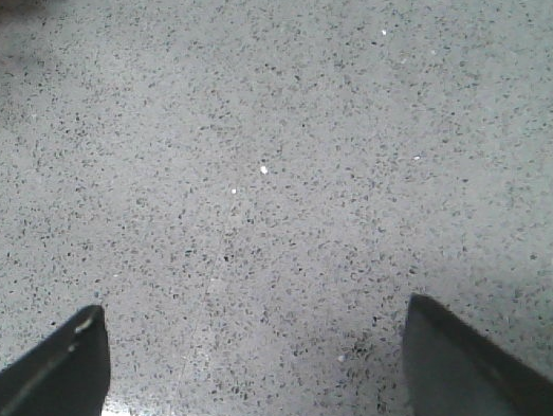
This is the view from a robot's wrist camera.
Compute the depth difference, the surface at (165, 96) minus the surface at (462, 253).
2.6 inches
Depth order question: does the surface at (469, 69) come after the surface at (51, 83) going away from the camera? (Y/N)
N
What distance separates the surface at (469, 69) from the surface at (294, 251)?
5.6 inches
